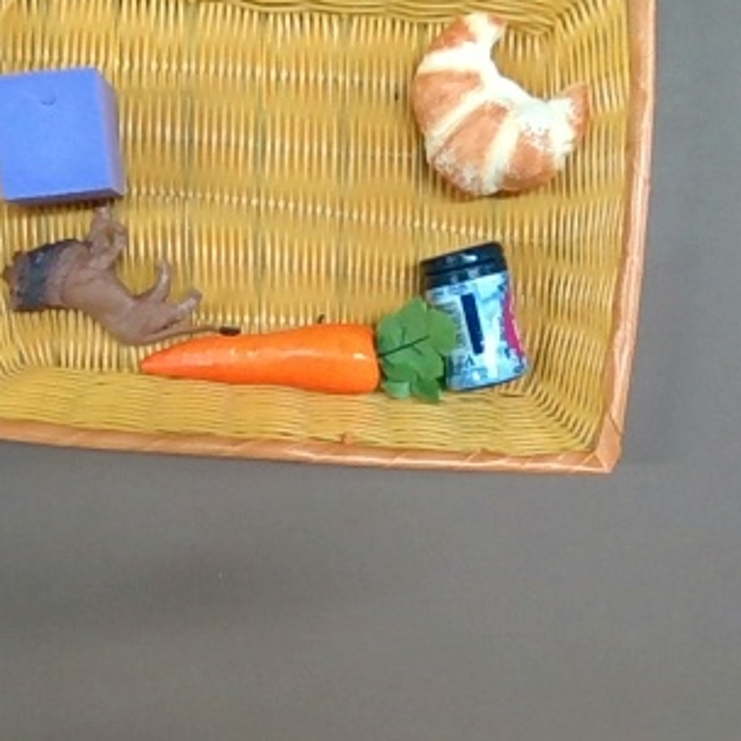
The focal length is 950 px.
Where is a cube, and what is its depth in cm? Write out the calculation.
Position in the image: (49, 118)
Endpoints: (48, 72), (62, 200)
Size in pixels = √((62 - 48)² + (200 - 72)²) = 129 px
Actual size ≈ 6.5 cm
Depth = focal length × actual size / size in pixels = 950 × 6.5 / 129 = 47.9 cm
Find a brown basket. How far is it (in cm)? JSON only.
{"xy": [257, 30], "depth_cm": 54.4}
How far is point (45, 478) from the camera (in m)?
0.595
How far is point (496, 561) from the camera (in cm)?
60.9
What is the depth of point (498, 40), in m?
0.536
